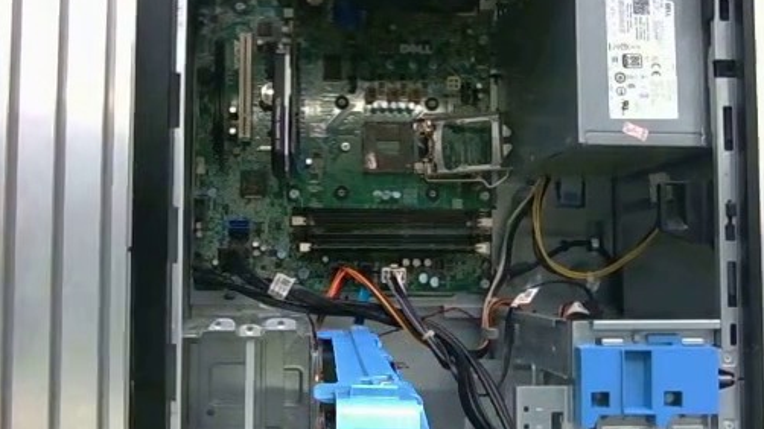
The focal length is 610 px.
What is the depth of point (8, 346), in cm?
49.5
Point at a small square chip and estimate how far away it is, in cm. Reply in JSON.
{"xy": [388, 146], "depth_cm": 49.5}
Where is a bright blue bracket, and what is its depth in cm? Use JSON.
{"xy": [659, 379], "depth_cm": 34.0}
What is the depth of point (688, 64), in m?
0.36
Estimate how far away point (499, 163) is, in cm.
47.5
